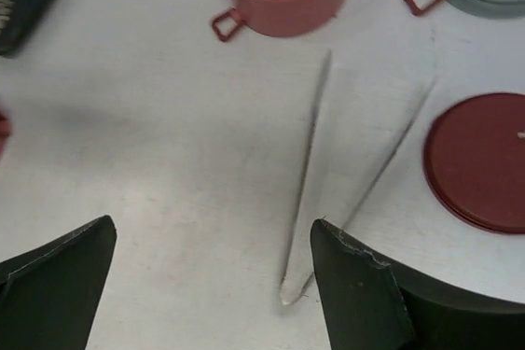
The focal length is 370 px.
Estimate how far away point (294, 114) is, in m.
0.42
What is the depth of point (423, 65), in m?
0.40
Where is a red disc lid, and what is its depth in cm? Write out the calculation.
Position in the image: (474, 149)
Edges: (474, 97), (474, 224)
Apparent size = 224 - 97 = 127 px
Real size ≈ 12.8 cm
Distance from the camera = focal length * real size / apparent size = 370 * 12.8 / 127 = 37.3 cm
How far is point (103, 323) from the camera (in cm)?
40.4
